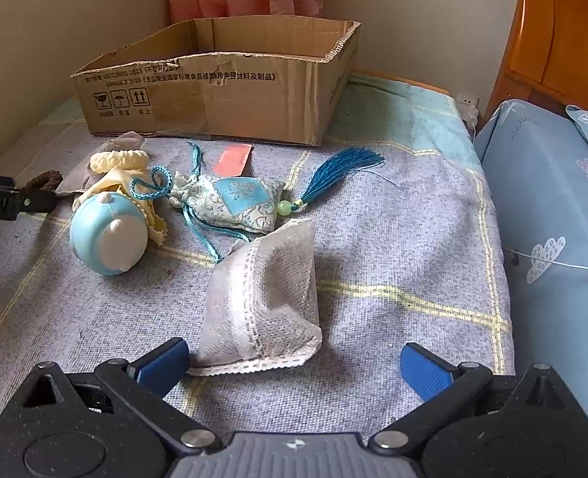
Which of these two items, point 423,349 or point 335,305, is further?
point 335,305

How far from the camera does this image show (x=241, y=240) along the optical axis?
7.68 inches

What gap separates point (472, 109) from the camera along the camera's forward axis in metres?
0.997

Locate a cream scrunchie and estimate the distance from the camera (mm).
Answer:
[118, 160], 201 mm

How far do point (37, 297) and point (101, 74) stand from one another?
20.4cm

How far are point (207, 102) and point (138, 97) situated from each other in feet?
0.231

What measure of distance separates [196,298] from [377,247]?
0.109 meters

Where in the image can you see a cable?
[574,265]

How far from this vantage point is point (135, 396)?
0.221 ft

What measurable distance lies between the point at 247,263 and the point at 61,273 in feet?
0.460

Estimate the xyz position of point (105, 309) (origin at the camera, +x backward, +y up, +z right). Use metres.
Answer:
(-0.160, -0.038, -0.107)

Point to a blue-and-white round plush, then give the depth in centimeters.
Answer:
[107,237], 15.0 centimeters

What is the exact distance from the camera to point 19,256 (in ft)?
0.612

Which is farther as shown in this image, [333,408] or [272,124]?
[272,124]

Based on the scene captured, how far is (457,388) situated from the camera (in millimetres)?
72

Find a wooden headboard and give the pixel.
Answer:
(579, 41)

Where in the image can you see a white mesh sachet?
(263, 292)

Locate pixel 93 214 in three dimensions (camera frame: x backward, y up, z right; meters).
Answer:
(-0.149, 0.015, -0.106)

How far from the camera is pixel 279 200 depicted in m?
0.213

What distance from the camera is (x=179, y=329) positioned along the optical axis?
0.509 ft

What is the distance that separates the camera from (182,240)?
0.196 m

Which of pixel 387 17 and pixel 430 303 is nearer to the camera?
pixel 430 303
